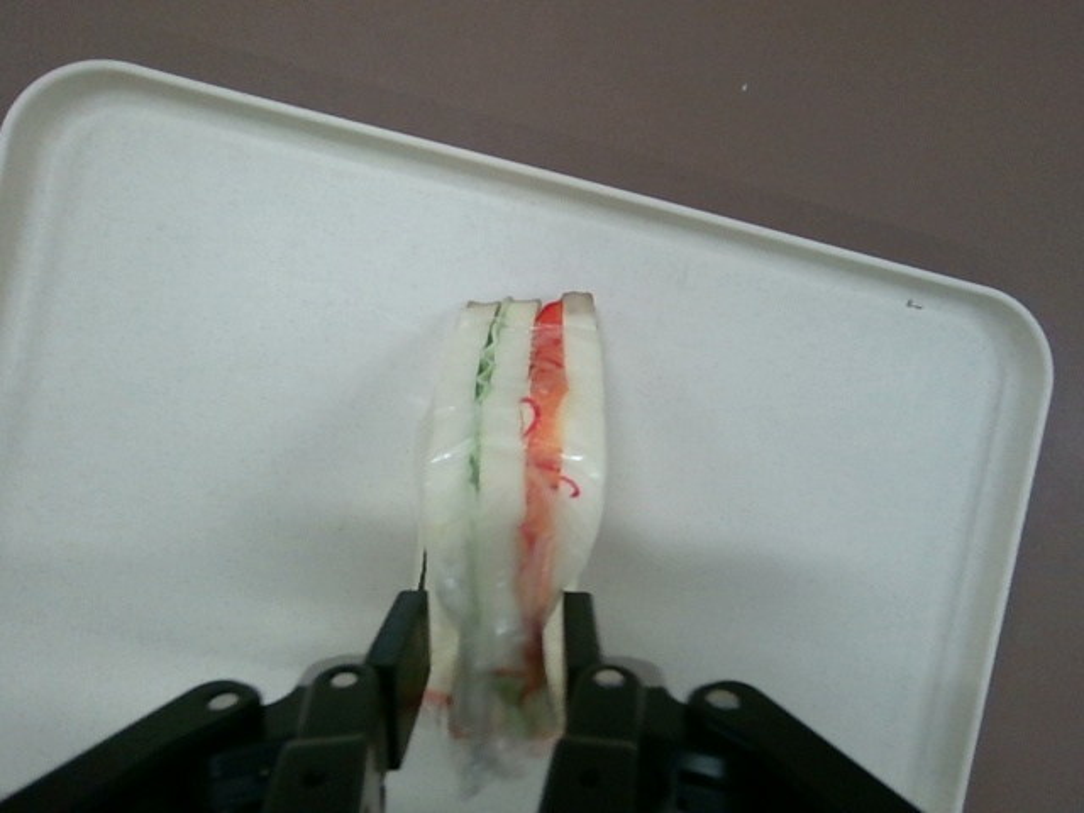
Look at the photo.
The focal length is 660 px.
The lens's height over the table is 24 centimeters.
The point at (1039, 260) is 0 centimeters above the table.
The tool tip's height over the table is 7 centimeters.
